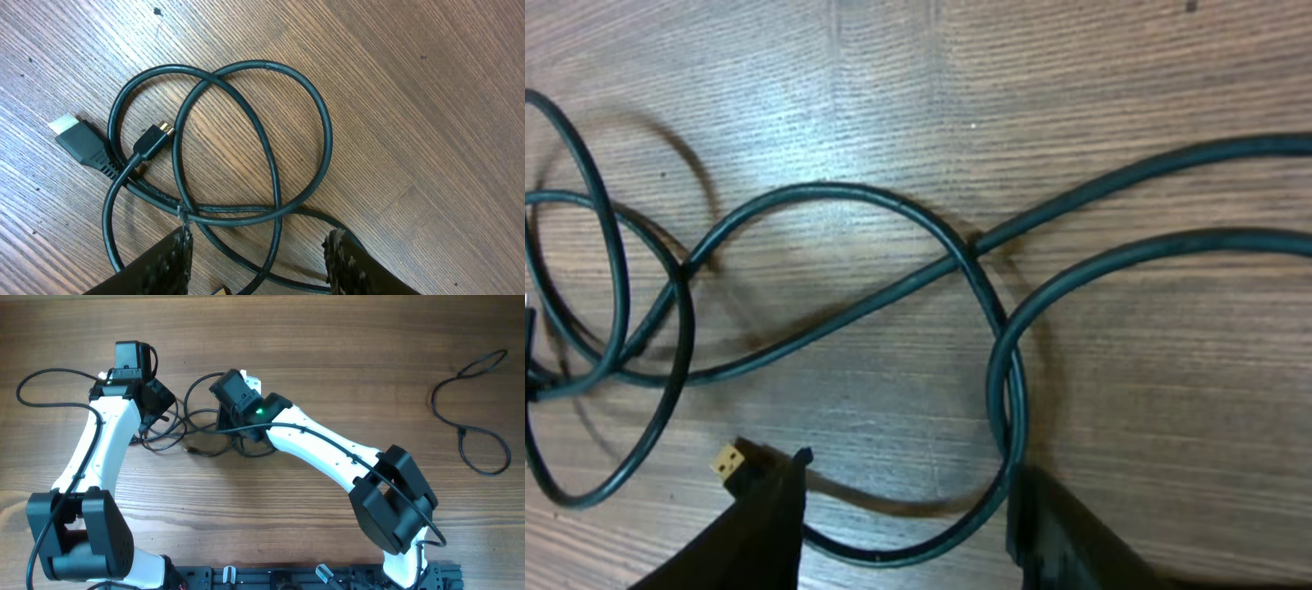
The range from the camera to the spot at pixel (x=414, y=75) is 0.213m.
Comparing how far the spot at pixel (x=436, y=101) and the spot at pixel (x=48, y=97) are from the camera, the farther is the spot at pixel (x=436, y=101).
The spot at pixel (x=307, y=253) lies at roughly 0.213m from the camera.
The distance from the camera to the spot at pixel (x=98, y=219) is 0.182m.
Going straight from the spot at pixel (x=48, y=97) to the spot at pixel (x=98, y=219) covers 0.086m.
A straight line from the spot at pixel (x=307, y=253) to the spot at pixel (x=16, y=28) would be 0.249m long.
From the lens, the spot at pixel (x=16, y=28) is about 0.161m away.
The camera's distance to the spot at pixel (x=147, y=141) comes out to 0.166m.
